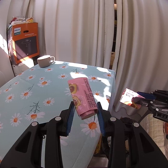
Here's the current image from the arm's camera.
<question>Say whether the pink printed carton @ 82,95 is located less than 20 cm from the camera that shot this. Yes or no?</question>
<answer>Yes.</answer>
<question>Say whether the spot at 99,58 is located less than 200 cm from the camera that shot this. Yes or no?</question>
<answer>Yes.</answer>
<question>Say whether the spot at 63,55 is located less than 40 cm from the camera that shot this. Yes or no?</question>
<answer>No.</answer>
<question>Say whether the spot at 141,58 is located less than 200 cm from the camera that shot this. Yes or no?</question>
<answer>Yes.</answer>
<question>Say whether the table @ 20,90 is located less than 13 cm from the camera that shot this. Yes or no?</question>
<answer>No.</answer>
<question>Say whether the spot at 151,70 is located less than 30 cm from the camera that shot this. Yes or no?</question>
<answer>No.</answer>
